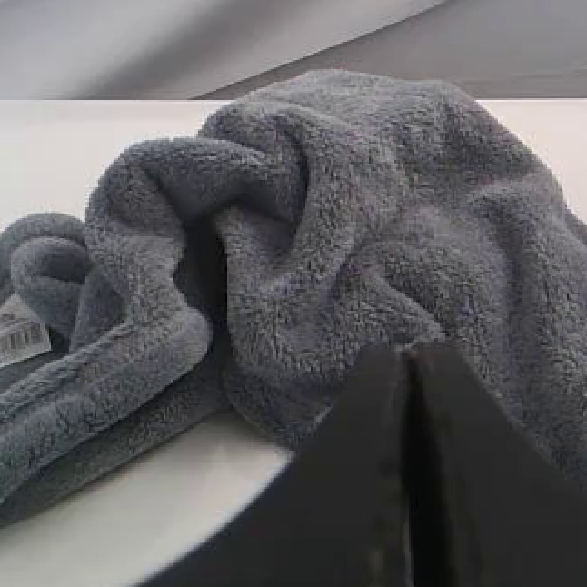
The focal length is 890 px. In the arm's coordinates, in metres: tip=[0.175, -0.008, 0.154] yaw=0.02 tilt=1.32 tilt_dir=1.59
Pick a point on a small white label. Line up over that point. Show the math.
Small white label: pixel (11, 338)
Where the gripper would land: below the image
Gap right in the image ≈ -0.185 m
Gap up in the image ≈ 0.233 m
Image right, in the arm's axes = (cos(yaw), sin(yaw)) = (cos(0.02), sin(0.02)) = (1.000, 0.020)
Image up, in the arm's axes = (-sin(yaw), cos(yaw)) = (-0.020, 1.000)
Move = gap right × image right + gap up × image up = -0.185 × (1.000, 0.020) + 0.233 × (-0.020, 1.000) = (-0.190, 0.229) m
Target = tip + move = (0.175, -0.008) + (-0.190, 0.229) = (-0.015, 0.221) m
Length of the move = √((-0.190)² + 0.229²) = 0.298 m
Lined up already (within 0.02 m)? 0.298 ≥ 0.02, so no
